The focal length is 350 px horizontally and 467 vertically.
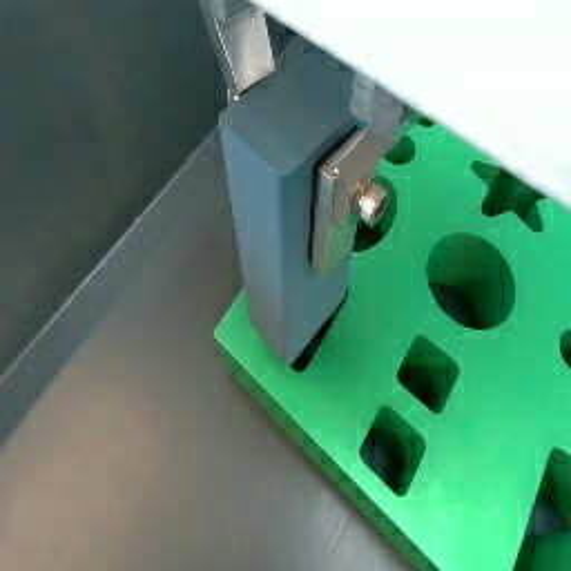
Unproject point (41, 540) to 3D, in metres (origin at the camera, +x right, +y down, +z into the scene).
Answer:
(-0.149, 0.120, 0.217)

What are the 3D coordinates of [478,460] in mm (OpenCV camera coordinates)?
(101, 67, 175)

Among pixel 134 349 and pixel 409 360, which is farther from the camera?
pixel 134 349

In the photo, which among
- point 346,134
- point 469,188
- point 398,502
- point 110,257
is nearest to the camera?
point 346,134

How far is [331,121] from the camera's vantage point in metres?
0.110

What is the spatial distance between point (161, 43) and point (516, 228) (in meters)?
0.287

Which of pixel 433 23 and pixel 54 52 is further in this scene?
pixel 54 52

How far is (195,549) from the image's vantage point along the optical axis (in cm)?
21.0

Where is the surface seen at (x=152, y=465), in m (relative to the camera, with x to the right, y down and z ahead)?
(-0.084, 0.090, 0.230)

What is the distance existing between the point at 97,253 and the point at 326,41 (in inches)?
10.69

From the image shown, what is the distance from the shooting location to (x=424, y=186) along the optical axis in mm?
243

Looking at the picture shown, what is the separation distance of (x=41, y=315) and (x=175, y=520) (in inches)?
6.41

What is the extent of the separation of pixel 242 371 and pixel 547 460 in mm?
172

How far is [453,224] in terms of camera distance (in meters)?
0.230

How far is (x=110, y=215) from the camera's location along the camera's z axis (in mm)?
292

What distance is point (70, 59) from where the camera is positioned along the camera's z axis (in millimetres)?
241

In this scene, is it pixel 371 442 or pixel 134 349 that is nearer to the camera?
pixel 371 442

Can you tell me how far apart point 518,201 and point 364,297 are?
0.144 metres

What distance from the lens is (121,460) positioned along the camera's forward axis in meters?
0.232

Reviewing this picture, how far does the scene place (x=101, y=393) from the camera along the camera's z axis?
25.1cm

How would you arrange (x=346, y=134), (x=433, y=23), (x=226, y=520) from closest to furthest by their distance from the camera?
(x=433, y=23), (x=346, y=134), (x=226, y=520)

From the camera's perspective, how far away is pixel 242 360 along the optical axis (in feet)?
0.666

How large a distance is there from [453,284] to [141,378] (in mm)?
239
